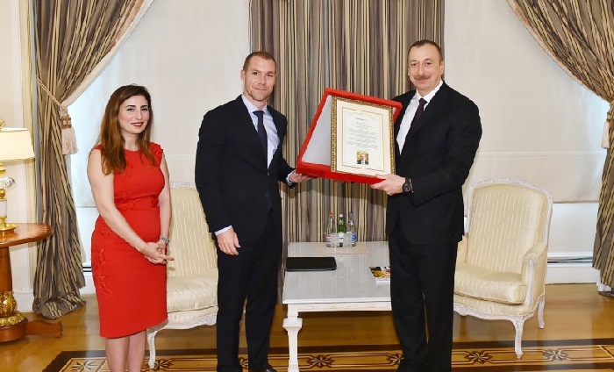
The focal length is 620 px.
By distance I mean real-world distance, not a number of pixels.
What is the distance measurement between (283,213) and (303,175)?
154cm

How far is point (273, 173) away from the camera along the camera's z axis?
3.41m

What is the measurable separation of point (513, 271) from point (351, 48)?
2.14m

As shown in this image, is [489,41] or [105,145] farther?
[489,41]

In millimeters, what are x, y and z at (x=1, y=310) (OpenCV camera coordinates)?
(-2095, 851, 4227)

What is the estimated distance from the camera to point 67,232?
4.91 meters

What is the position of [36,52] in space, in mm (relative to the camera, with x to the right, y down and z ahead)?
(-2123, -1050, 4840)

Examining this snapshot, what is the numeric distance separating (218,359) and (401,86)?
8.91ft

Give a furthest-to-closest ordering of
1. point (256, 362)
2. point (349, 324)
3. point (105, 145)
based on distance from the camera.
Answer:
point (349, 324) → point (256, 362) → point (105, 145)

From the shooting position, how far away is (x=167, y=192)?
321cm

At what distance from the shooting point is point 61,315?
480 centimetres

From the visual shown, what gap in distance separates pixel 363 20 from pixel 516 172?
1867 millimetres

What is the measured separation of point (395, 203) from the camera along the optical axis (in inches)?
130

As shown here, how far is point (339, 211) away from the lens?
16.8 ft

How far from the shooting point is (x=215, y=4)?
16.6 ft

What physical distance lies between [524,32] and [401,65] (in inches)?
45.8

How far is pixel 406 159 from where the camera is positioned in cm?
321

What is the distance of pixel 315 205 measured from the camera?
201 inches

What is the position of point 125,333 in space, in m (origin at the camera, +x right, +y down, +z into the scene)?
(-0.87, 0.71, 2.98)

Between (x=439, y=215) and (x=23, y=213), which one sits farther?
(x=23, y=213)

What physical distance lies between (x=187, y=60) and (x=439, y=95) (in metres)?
2.61

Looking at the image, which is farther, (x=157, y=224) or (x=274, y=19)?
(x=274, y=19)

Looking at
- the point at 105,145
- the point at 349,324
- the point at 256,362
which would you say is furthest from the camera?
the point at 349,324
